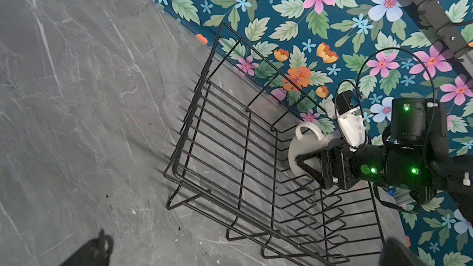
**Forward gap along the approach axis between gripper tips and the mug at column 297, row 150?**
About 13.8in.

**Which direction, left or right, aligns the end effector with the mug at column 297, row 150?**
Right.

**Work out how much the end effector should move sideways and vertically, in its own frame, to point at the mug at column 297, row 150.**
Right: 4.0in, down: 8.8in.

